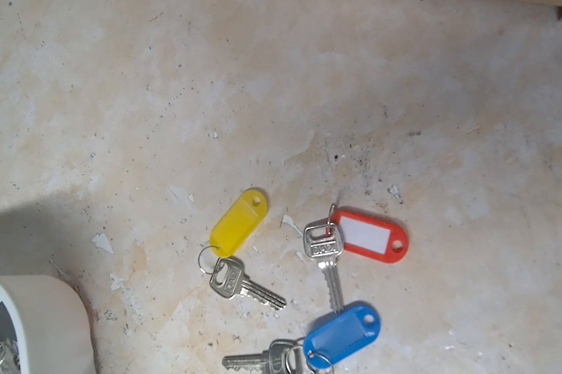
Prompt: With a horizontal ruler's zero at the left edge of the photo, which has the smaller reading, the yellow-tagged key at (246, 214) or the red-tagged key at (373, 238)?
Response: The yellow-tagged key.

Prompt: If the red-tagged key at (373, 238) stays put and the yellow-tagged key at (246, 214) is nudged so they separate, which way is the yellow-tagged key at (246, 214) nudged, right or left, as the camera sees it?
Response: Left.

